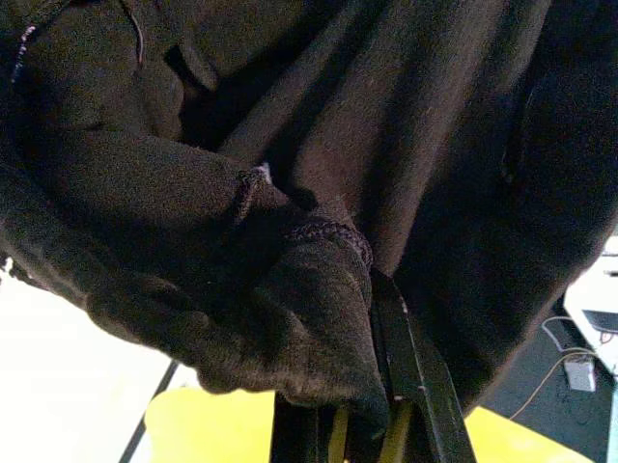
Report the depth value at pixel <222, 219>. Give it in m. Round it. 0.10
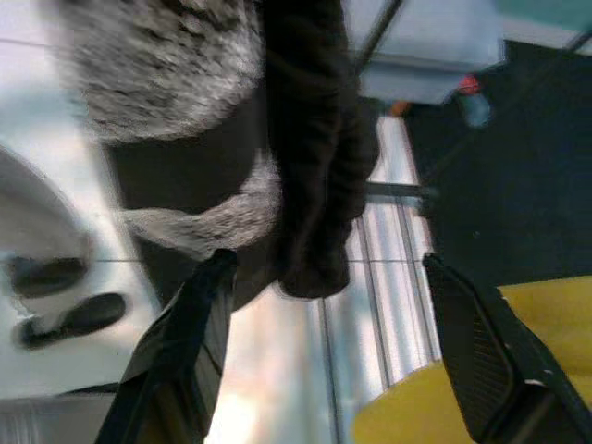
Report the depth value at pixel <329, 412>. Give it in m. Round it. 0.73
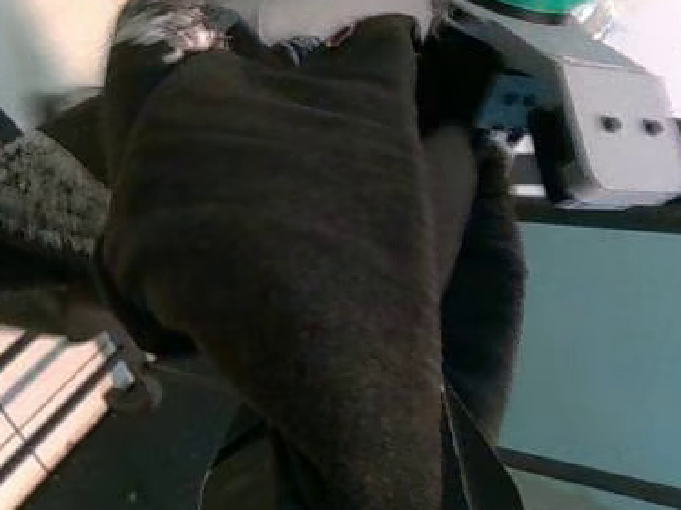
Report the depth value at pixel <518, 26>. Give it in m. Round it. 0.24
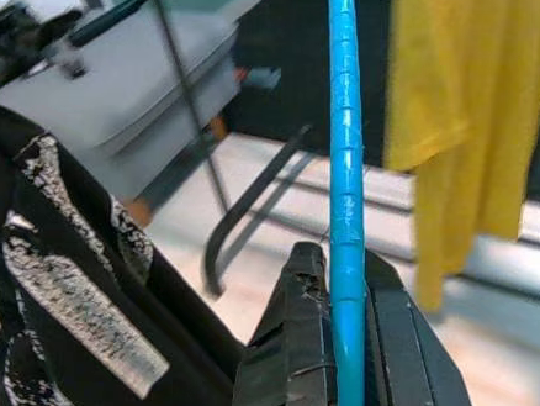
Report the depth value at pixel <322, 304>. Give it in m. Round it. 0.08
